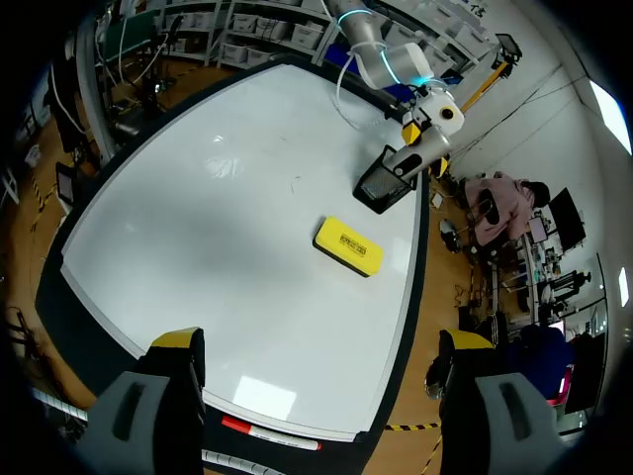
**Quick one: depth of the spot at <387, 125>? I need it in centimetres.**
Approx. 58.5 cm

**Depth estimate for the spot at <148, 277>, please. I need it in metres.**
Approx. 0.204 m

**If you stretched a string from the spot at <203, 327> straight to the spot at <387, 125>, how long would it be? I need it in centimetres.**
Approx. 71.4 cm

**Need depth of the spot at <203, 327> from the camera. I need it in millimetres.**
Approx. 214 mm

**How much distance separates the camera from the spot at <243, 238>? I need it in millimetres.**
Approx. 279 mm

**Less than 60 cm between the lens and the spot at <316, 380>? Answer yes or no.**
Yes

